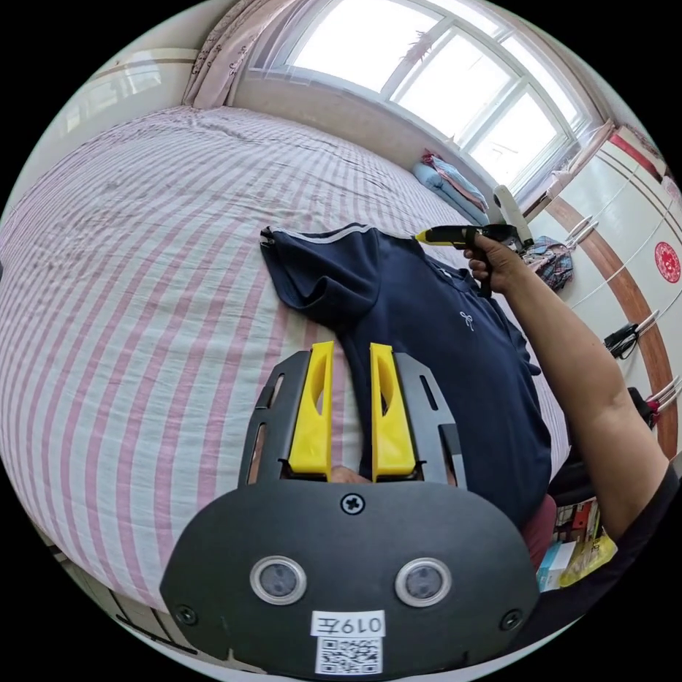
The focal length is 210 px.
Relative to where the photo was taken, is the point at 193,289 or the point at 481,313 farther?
the point at 481,313

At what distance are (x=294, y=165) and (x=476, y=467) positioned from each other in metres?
1.058

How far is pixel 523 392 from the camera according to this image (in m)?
0.493

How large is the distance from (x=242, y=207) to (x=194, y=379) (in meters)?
0.389

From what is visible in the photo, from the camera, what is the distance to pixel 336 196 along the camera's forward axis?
0.598 meters

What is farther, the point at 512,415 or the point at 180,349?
the point at 512,415

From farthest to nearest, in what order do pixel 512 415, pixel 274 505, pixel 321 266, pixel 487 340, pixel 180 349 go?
pixel 487 340 > pixel 512 415 > pixel 321 266 > pixel 180 349 > pixel 274 505

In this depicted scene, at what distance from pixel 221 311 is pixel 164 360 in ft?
0.331

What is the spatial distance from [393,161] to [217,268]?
2424mm

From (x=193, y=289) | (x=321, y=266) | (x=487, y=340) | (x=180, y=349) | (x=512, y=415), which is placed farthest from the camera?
(x=487, y=340)

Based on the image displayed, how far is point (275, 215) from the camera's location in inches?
16.36

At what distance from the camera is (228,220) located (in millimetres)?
340

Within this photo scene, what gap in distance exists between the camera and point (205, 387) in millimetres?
209

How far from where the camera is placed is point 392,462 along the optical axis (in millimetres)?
63

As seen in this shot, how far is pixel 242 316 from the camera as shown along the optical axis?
10.61 inches

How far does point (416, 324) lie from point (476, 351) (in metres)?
0.211

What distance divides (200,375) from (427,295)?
484 mm

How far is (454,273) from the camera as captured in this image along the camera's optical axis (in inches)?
24.65

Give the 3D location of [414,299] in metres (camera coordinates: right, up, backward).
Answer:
(0.164, 0.093, -0.436)

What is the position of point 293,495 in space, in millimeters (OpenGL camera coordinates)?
(-14, -44, -47)

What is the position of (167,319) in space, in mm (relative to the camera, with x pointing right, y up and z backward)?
(-233, 30, -218)

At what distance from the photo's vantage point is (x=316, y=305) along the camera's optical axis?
28.8 cm
